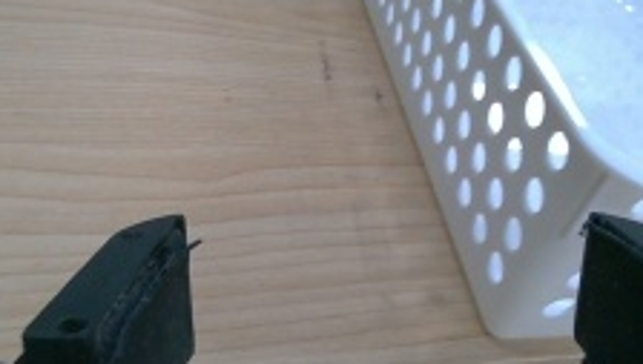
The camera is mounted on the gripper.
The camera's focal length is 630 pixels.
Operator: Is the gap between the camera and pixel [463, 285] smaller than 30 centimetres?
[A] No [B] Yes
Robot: [B] Yes
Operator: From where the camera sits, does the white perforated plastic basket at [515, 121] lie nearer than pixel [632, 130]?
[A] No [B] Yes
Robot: [B] Yes
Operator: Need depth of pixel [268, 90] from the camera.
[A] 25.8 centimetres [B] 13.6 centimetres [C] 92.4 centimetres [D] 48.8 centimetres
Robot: [A] 25.8 centimetres
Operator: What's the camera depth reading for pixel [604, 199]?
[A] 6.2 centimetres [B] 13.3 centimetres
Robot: [B] 13.3 centimetres
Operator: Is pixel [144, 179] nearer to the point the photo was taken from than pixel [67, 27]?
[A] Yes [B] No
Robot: [A] Yes
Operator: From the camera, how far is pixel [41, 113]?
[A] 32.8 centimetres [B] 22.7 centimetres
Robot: [B] 22.7 centimetres
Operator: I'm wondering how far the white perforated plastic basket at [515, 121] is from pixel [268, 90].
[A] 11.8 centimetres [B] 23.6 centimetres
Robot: [A] 11.8 centimetres
